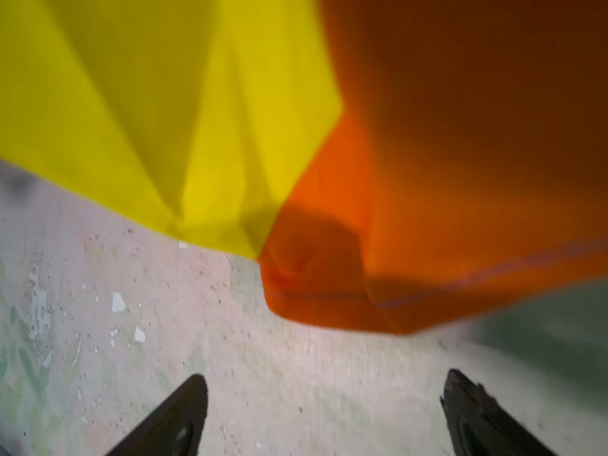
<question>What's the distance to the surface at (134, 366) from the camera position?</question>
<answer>Around 0.223 metres.</answer>
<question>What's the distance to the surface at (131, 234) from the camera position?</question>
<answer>Around 0.214 metres.</answer>
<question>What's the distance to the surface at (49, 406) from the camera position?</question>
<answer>Around 0.304 metres.</answer>
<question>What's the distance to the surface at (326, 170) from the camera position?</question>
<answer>Around 0.123 metres.</answer>
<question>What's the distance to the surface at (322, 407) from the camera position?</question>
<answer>Around 0.141 metres.</answer>
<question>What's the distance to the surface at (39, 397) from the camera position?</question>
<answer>Around 0.314 metres.</answer>
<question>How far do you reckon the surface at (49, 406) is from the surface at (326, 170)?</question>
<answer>Around 0.408 metres.</answer>
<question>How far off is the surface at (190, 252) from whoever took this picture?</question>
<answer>Around 0.184 metres.</answer>
